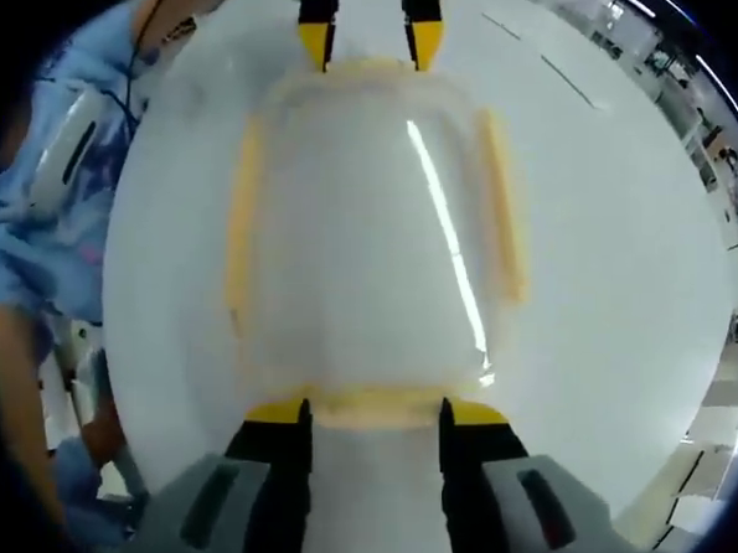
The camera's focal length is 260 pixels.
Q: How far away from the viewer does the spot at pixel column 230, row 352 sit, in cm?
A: Roughly 12.5 cm.
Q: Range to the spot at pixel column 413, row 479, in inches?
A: Roughly 4.2 in.
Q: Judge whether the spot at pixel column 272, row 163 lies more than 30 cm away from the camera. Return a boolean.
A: False
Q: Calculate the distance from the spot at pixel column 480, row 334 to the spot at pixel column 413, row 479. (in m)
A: Just about 0.087 m.
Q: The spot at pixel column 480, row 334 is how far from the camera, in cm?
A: The depth is 12.5 cm.
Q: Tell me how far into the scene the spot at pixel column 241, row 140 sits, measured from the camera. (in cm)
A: Roughly 16.3 cm.
